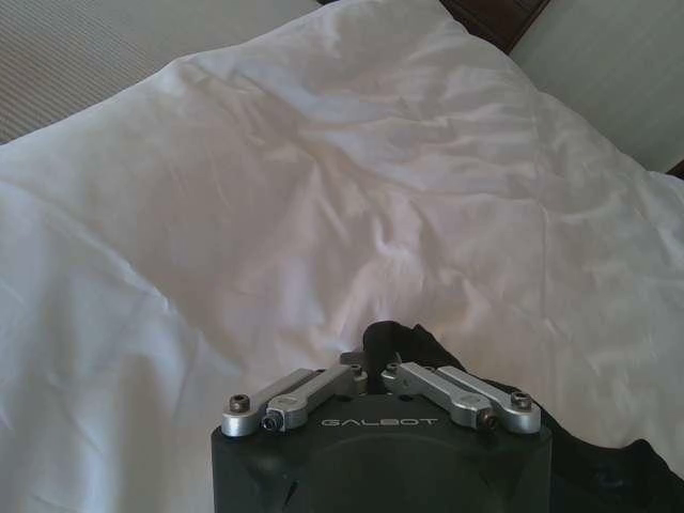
- Which is nearer to the camera, would you say: pixel column 102, row 78 or pixel column 513, row 373?
Options: pixel column 102, row 78 | pixel column 513, row 373
- pixel column 513, row 373
- What is the depth value of pixel column 595, row 358?
Options: 45.3 cm | 74.0 cm
- 45.3 cm
- Quick check: how far is pixel column 587, row 142 from pixel column 71, row 176?
Options: 76.4 cm | 116.5 cm | 32.8 cm | 50.1 cm
- 116.5 cm
- Which is closest to the camera between pixel column 587, row 142 and pixel column 71, row 176?
Options: pixel column 71, row 176 | pixel column 587, row 142
- pixel column 71, row 176
- Estimate how far from the lens pixel column 229, row 95 is.
Options: 75.2 cm | 40.5 cm
- 40.5 cm
- Tell me the distance between the camera and pixel column 600, row 431.
Options: 20.0 cm | 38.4 cm | 10.4 cm
- 38.4 cm
- In three-dimensional space, how far apart are pixel column 513, row 373 and pixel column 595, row 358?
Options: 7.6 cm | 3.8 cm | 30.1 cm | 15.1 cm
- 15.1 cm
